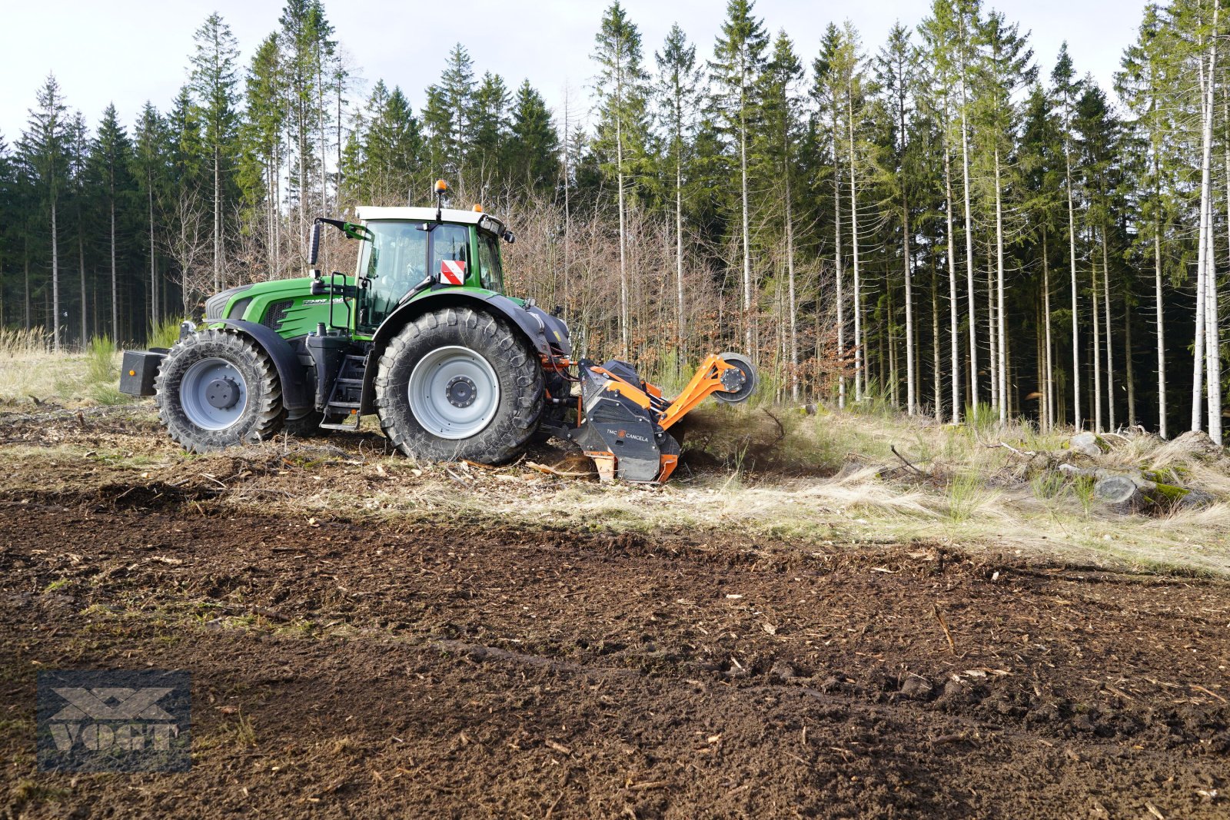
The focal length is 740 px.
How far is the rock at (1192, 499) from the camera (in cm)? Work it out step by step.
Endpoints: (1176, 501), (1214, 500)
Physical size ≈ 32.4 cm
Size in pixels = √((1214 - 1176)² + (501 - 500)²) = 38 px
Distance from the camera = focal length × physical size / size in pixels = 740 × 32.4 / 38 = 630.9 cm
